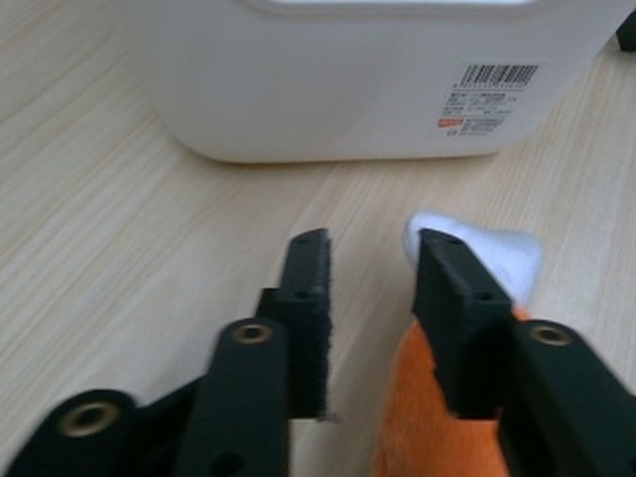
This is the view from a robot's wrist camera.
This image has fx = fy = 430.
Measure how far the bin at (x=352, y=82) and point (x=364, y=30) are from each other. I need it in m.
about 0.021 m
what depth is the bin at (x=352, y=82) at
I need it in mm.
about 141 mm
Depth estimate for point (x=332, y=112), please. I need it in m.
about 0.155 m
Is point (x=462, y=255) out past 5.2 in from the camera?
no
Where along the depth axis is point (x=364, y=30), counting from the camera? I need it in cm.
about 12.2 cm
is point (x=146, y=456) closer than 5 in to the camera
yes
